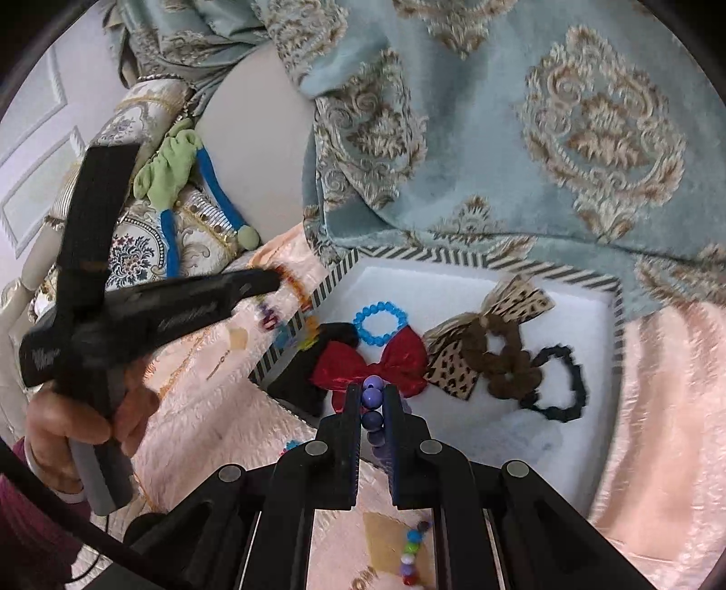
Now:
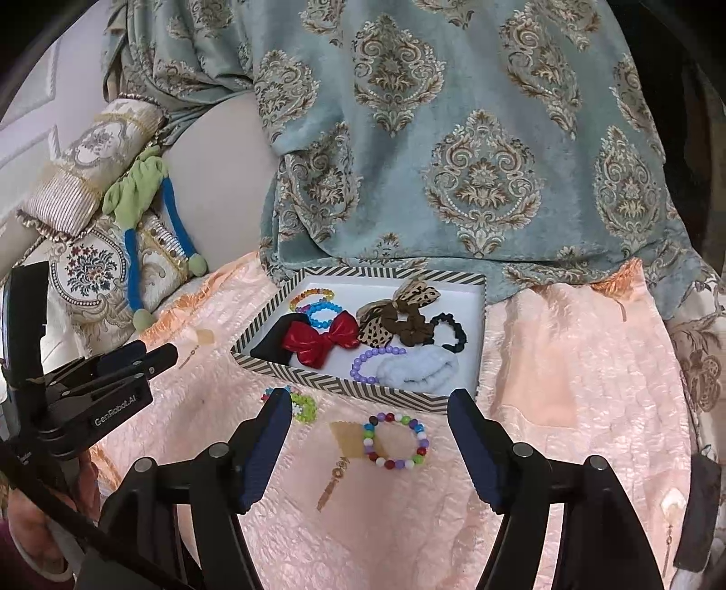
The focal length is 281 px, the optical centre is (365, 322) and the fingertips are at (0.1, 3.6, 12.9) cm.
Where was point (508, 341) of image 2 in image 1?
[644, 410]
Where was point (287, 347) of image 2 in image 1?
[318, 383]
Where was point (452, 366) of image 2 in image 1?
[553, 452]
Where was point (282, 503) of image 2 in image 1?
out of view
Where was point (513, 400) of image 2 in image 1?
[628, 534]
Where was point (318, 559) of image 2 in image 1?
out of view
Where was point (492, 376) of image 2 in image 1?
[611, 468]
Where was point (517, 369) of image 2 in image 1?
[649, 468]
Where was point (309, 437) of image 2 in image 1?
[333, 527]
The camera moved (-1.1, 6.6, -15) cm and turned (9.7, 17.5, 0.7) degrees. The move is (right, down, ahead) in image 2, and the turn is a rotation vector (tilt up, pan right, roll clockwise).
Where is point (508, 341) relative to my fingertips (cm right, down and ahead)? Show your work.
Match in image 1: (644, 410)
Lens distortion: too large to triangulate
Estimated depth ≈ 32.3 cm
Right of the camera ≈ 18.1 cm
Down from the camera ≈ 2.5 cm
Offset = (right, down, depth) − fingertips = (18.1, 2.5, 32.3) − (0.1, 3.6, 12.9) = (18.0, -1.1, 19.4) cm
Would the fingertips close on that exact spot? no
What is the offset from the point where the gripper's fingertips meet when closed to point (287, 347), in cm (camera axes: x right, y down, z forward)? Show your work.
Match in image 1: (318, 383)
Lens distortion: small
With the camera's turn undone = (318, 383) rotated by (-9.7, -17.5, -0.7) degrees = (217, 447)
Shift in y = 447 − 347 = 100 px
Pixels from centre = 447 − 322 = 125 px
Depth = (focal length × move down − pixels from centre × move ahead) / shift = (281 × 6.6 − 125 × (-15)) / 100 = (1854.6 − (-1875)) / 100 = 3729.6 / 100 = 37.3 cm
Right of the camera ≈ -10.7 cm
Down from the camera ≈ 3.4 cm
Offset = (right, down, depth) − fingertips = (-10.7, 3.4, 37.3) − (0.1, 3.6, 12.9) = (-10.8, -0.2, 24.4) cm
Would the fingertips close on that exact spot? no
